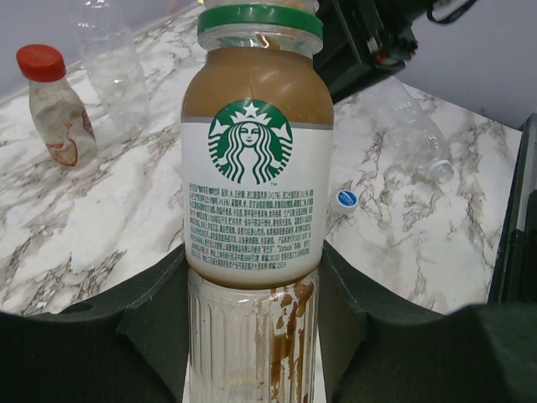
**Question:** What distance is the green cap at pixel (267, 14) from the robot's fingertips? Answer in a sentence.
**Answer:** The distance separating the green cap at pixel (267, 14) from the fingertips is 9.3 cm.

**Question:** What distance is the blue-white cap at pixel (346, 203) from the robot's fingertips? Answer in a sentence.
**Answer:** The distance separating the blue-white cap at pixel (346, 203) from the fingertips is 29.6 cm.

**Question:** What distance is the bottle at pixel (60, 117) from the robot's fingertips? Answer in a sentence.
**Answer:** The distance separating the bottle at pixel (60, 117) from the fingertips is 35.0 cm.

